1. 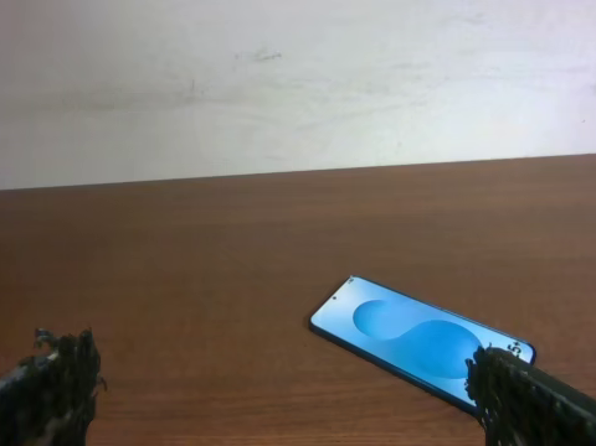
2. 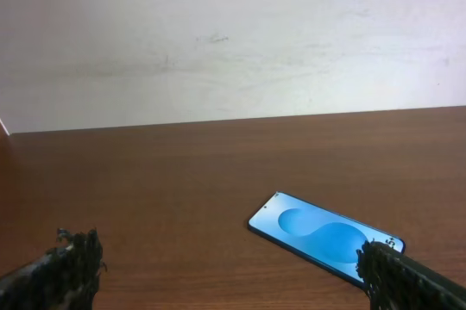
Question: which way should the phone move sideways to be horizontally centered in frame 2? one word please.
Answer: Left.

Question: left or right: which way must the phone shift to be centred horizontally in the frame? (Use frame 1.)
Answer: Left.

